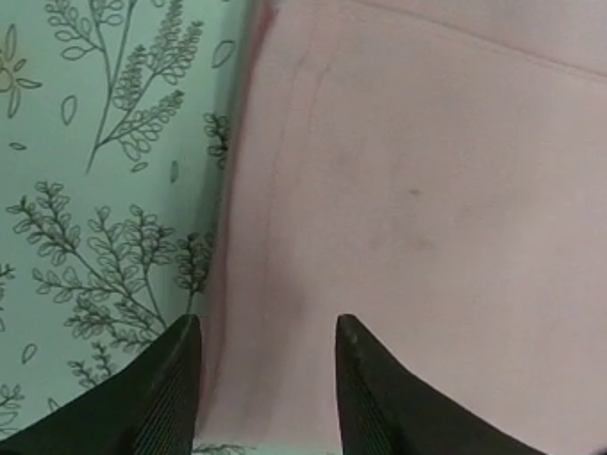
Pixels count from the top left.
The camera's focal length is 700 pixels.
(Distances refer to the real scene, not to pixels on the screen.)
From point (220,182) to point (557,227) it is 8.6cm.
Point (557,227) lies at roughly 18.1cm from the camera.
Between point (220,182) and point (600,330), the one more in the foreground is point (220,182).
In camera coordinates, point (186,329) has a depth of 13.5cm.
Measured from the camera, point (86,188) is 16.1cm away.
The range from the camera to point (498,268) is 18.2cm.
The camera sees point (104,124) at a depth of 15.8cm.
